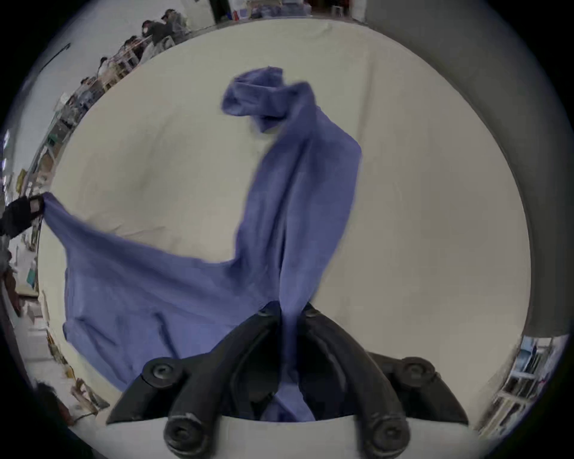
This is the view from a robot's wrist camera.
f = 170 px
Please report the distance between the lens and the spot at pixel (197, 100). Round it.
Estimated at 19 cm.
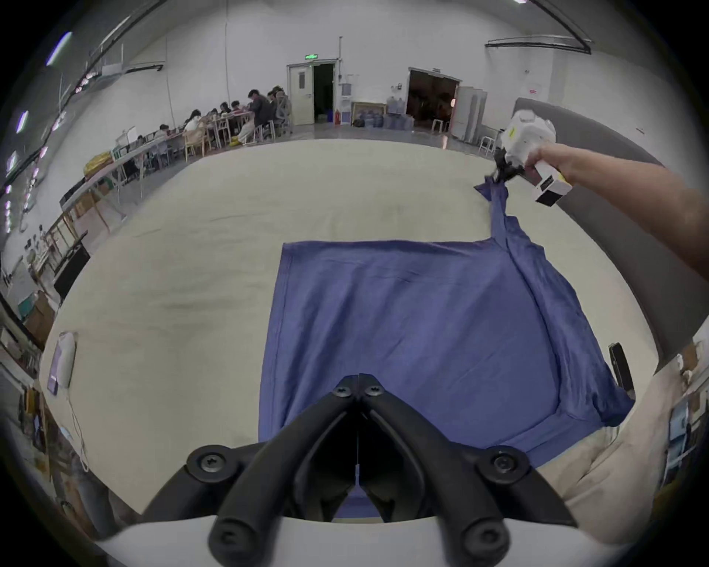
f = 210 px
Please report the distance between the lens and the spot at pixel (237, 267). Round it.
Estimated at 30 cm.
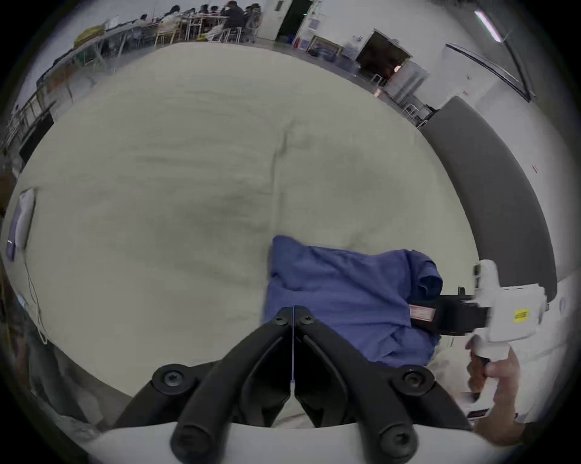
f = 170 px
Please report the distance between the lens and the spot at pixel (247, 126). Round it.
Estimated at 28 cm.
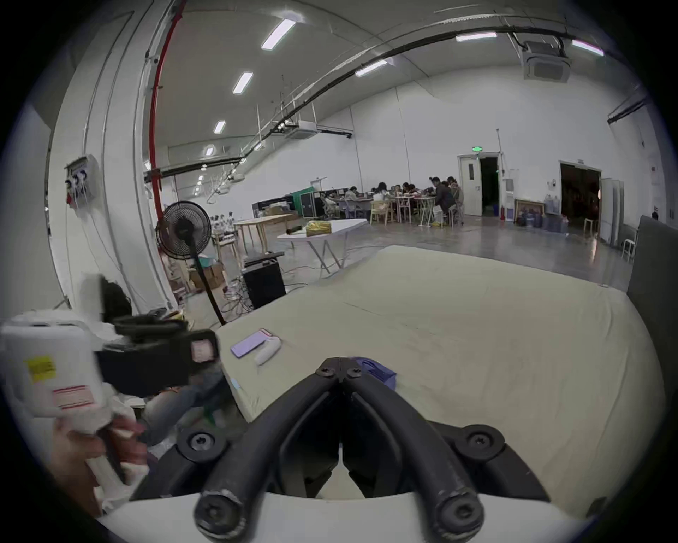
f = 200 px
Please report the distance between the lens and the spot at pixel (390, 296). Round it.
Estimated at 90 cm.
